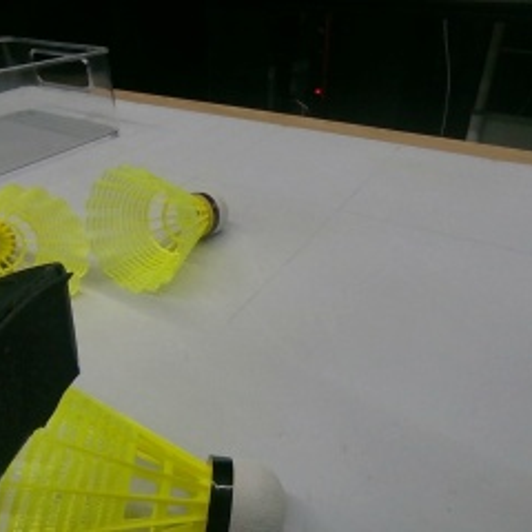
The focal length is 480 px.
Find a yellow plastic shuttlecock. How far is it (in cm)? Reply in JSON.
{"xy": [151, 218], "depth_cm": 28.1}
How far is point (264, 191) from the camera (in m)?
0.356
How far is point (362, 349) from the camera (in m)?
0.218
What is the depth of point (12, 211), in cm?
23.6
